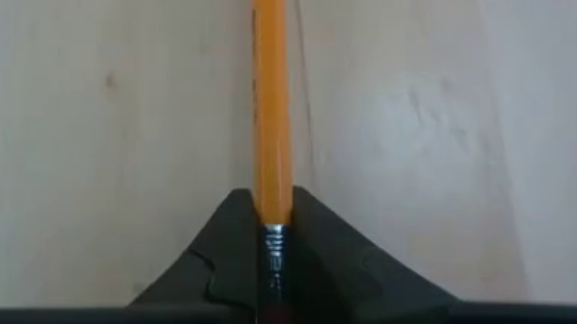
I need the actual distance from the orange pencil located at (x=269, y=31) to the metal ferrule located at (x=271, y=248), not the on-screen one. Answer in a sentence. The orange pencil located at (x=269, y=31) and the metal ferrule located at (x=271, y=248) sit about 0.052 meters from each other.
the camera and the metal ferrule located at (x=271, y=248) more than 0.06 meters apart? Yes or no? Yes
Looking at this photo, what's the depth of the orange pencil located at (x=269, y=31)? Answer in a sentence. The distance between the lens and the orange pencil located at (x=269, y=31) is 0.115 meters.
Are the camera and the surface at (x=226, y=54) separated by more than 0.3 meters? Yes or no? No
How far does the surface at (x=216, y=121) lie from the point of view of this shot? Answer in a sentence. The camera is separated from the surface at (x=216, y=121) by 0.118 meters.
Compute the depth of the surface at (x=173, y=243) in camera coordinates. Answer in a sentence. The surface at (x=173, y=243) sits 0.114 meters from the camera.
Between the surface at (x=217, y=20) and the surface at (x=205, y=75), how far is it? Answer in a sentence. Measured point to point, the surface at (x=205, y=75) and the surface at (x=217, y=20) are 0.015 meters apart.
does the surface at (x=420, y=176) sit further than 0.23 meters away from the lens
Yes or no? No
